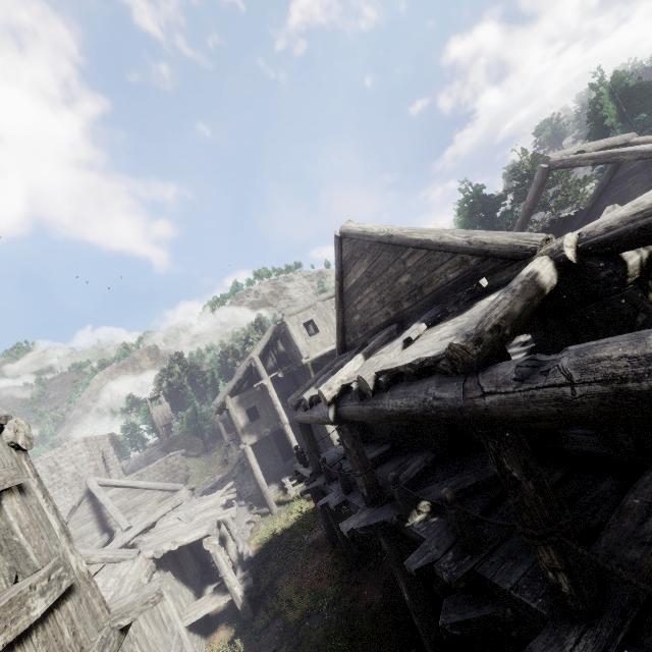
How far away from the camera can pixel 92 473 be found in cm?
2559

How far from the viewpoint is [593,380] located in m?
2.20

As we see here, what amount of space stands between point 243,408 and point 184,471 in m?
12.1

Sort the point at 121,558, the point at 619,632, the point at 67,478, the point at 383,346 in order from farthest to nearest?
the point at 67,478 > the point at 121,558 > the point at 383,346 > the point at 619,632

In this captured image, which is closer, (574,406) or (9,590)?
(574,406)

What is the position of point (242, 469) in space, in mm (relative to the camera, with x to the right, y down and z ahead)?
(-7708, 13289, 30266)

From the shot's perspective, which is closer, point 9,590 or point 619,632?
point 619,632

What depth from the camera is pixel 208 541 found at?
41.6 feet

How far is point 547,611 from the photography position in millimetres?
3197

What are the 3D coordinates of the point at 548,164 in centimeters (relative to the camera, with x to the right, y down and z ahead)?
(828, -601, 1212)

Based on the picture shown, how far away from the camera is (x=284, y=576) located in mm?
13453

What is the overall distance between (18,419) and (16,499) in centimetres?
108

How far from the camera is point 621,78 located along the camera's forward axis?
2355 centimetres

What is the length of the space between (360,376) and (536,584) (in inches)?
129

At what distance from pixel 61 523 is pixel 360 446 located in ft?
16.3

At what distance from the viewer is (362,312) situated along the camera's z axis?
9633 millimetres

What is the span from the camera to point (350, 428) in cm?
704

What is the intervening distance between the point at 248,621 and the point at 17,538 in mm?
12495

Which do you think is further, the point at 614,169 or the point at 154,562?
the point at 614,169

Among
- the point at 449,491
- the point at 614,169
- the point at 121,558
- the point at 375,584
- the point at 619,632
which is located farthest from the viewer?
the point at 614,169

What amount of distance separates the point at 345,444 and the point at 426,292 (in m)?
3.66

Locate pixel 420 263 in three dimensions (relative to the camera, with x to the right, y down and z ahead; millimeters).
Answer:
(1917, -1275, 6633)

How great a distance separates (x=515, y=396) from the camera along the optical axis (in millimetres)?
2799
